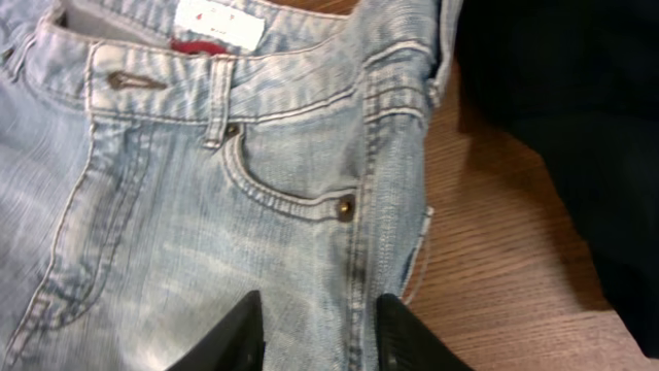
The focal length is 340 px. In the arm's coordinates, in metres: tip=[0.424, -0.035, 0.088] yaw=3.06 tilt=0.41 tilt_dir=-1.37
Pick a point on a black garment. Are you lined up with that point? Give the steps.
Black garment: pixel (559, 57)
Spot straight below the gripper: (347, 241)
Error right in the image ≈ 0.091 m
Error up in the image ≈ 0.089 m
Image right, in the arm's axes = (cos(yaw), sin(yaw)) = (cos(3.06), sin(3.06)) = (-0.997, 0.082)
Image up, in the arm's axes = (-sin(yaw), cos(yaw)) = (-0.082, -0.997)
Move = error right × image right + error up × image up = 0.091 × (-0.997, 0.082) + 0.089 × (-0.082, -0.997) = (-0.098, -0.081) m
Target = tip + move = (0.424, -0.035) + (-0.098, -0.081) = (0.326, -0.116) m
Distance to move = √((-0.098)² + (-0.081)²) = 0.127 m
Lined up (within 0.02 m)? 0.127 ≥ 0.02, so no
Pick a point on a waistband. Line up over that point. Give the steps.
Waistband: pixel (376, 44)
Spot straight below the gripper: (347, 241)
Error right in the image ≈ 0.014 m
Error up in the image ≈ 0.089 m
Image right, in the arm's axes = (cos(yaw), sin(yaw)) = (cos(3.06), sin(3.06)) = (-0.997, 0.082)
Image up, in the arm's axes = (-sin(yaw), cos(yaw)) = (-0.082, -0.997)
Move = error right × image right + error up × image up = 0.014 × (-0.997, 0.082) + 0.089 × (-0.082, -0.997) = (-0.021, -0.088) m
Target = tip + move = (0.424, -0.035) + (-0.021, -0.088) = (0.403, -0.123) m
Distance to move = √((-0.021)² + (-0.088)²) = 0.090 m
Lined up before moving (within 0.02 m)? 0.090 ≥ 0.02, so no
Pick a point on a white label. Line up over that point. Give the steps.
White label: pixel (209, 19)
Spot straight below the gripper: (347, 241)
Error right in the image ≈ -0.080 m
Error up in the image ≈ 0.126 m
Image right, in the arm's axes = (cos(yaw), sin(yaw)) = (cos(3.06), sin(3.06)) = (-0.997, 0.082)
Image up, in the arm's axes = (-sin(yaw), cos(yaw)) = (-0.082, -0.997)
Move = error right × image right + error up × image up = -0.080 × (-0.997, 0.082) + 0.126 × (-0.082, -0.997) = (0.069, -0.132) m
Target = tip + move = (0.424, -0.035) + (0.069, -0.132) = (0.493, -0.167) m
Distance to move = √(0.069² + (-0.132)²) = 0.149 m
Lined up before moving (within 0.02 m)? 0.149 ≥ 0.02, so no
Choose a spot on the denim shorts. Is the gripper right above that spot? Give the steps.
Denim shorts: pixel (211, 174)
Spot straight below the gripper: (347, 241)
Error right in the image ≈ -0.077 m
Error up in the image ≈ 0.038 m
Image right, in the arm's axes = (cos(yaw), sin(yaw)) = (cos(3.06), sin(3.06)) = (-0.997, 0.082)
Image up, in the arm's axes = (-sin(yaw), cos(yaw)) = (-0.082, -0.997)
Move = error right × image right + error up × image up = -0.077 × (-0.997, 0.082) + 0.038 × (-0.082, -0.997) = (0.074, -0.044) m
Target = tip + move = (0.424, -0.035) + (0.074, -0.044) = (0.498, -0.079) m
Distance to move = √(0.074² + (-0.044)²) = 0.086 m
Lined up (within 0.02 m)? 0.086 ≥ 0.02, so no
